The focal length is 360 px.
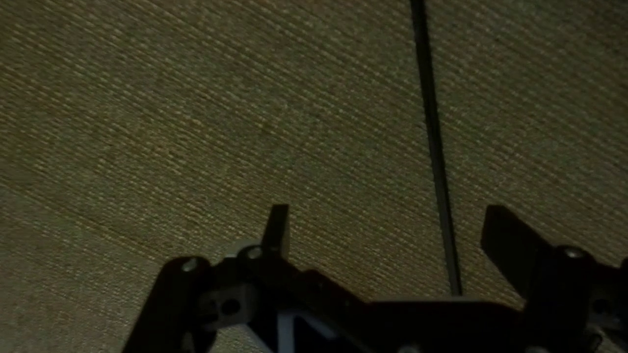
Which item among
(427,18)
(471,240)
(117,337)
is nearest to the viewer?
(427,18)

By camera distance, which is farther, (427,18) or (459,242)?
(459,242)

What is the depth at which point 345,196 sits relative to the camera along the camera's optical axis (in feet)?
0.689

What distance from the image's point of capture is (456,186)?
201 millimetres

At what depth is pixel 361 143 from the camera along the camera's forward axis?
0.646ft

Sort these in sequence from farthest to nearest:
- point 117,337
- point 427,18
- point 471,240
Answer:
1. point 117,337
2. point 471,240
3. point 427,18

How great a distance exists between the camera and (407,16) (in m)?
0.173

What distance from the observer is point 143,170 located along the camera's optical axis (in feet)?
0.706

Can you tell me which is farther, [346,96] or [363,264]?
[363,264]

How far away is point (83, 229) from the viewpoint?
9.37 inches

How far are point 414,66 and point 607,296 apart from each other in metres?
0.122

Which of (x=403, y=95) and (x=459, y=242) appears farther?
(x=459, y=242)

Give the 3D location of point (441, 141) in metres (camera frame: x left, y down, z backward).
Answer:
(-0.067, -0.019, -0.193)

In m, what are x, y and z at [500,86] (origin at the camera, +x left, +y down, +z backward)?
(-0.091, -0.045, -0.179)

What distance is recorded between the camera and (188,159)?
0.209 metres

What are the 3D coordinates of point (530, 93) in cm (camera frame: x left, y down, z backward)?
(-10.6, -4.2, -17.9)

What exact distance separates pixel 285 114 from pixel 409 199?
0.085 m

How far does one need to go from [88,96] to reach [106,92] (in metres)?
0.012

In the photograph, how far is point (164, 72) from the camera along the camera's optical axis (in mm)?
193

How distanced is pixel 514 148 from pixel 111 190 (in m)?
0.235

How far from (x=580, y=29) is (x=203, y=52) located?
182 millimetres

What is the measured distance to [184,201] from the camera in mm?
220

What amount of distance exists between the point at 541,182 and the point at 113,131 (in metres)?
0.241
